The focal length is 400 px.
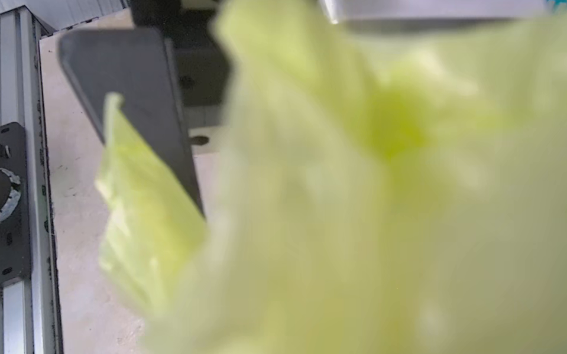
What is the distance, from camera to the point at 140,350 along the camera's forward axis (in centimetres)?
38.0

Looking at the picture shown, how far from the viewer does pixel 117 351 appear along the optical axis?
0.386 meters

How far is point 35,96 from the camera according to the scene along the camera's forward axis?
556 mm

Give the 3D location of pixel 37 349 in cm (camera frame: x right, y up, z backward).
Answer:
(-23.6, -15.7, -39.9)

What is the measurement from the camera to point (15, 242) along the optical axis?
17.39 inches

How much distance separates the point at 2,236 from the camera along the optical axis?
1.468 ft

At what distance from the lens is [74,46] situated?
89 millimetres

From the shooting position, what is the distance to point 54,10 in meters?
0.638

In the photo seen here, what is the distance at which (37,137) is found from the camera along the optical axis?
1.707 ft

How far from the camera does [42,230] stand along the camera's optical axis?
46.4 cm
